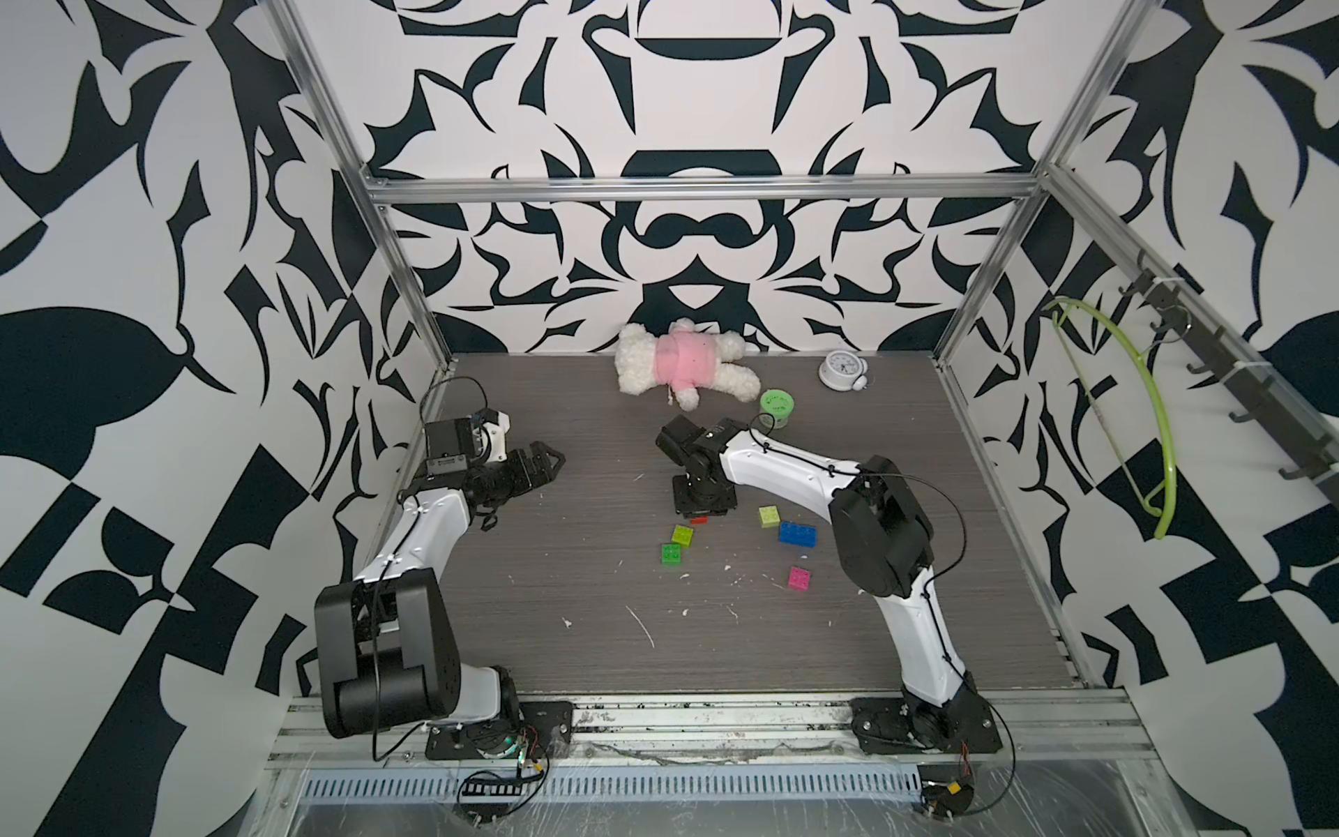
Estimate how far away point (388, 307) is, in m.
1.07
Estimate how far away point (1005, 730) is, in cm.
70.4
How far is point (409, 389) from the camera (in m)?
1.14
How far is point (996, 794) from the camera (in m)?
0.70
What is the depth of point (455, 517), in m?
0.61
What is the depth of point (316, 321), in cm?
83.9
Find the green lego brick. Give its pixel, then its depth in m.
(671, 552), 0.909 m
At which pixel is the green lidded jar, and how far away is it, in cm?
(777, 406), 107.7 cm
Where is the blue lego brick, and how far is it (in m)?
(807, 539), 0.928 m
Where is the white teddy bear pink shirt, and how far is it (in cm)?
(685, 359), 109.9 cm
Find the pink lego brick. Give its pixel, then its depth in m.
(800, 578), 0.880 m
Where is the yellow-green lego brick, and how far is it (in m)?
(769, 515), 0.956 m
